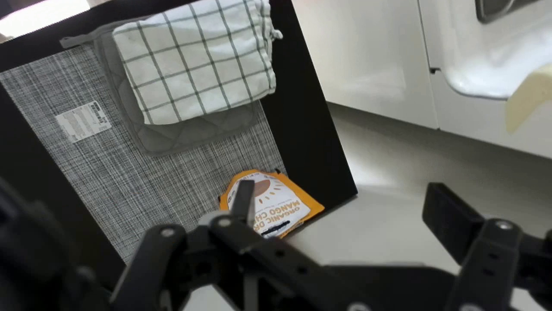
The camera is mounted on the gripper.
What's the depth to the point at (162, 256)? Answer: It's roughly 3.7 in from the lens.
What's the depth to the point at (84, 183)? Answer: It's roughly 19.8 in from the lens.
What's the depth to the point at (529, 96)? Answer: It's roughly 13.9 in from the lens.
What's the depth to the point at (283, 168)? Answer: It's roughly 23.9 in from the lens.
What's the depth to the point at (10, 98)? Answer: It's roughly 17.3 in from the lens.
